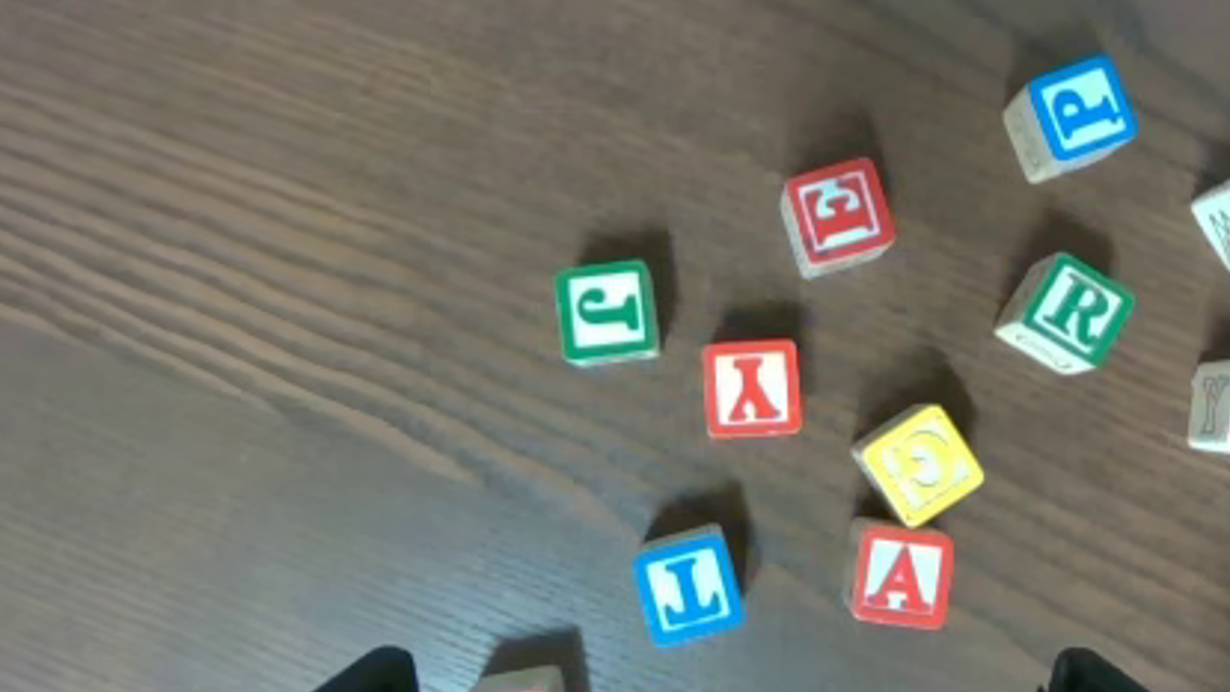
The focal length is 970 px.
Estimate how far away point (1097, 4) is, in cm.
35.0
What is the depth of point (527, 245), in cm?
34.5
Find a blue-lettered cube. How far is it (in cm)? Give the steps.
Position in the image: (687, 568)
Edges: (674, 534), (702, 637)
Size in pixels = √((702 - 674)² + (637 - 534)²) = 107 px
Actual size ≈ 3.4 cm
Distance = focal length · actual size / size in pixels = 970 · 3.4 / 107 = 30.8 cm
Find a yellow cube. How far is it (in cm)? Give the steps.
Position in the image: (916, 461)
Edges: (892, 423), (947, 505)
Size in pixels = √((947 - 892)² + (505 - 423)²) = 99 px
Actual size ≈ 3.2 cm
Distance = focal length · actual size / size in pixels = 970 · 3.2 / 99 = 31.4 cm
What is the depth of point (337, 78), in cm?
34.8
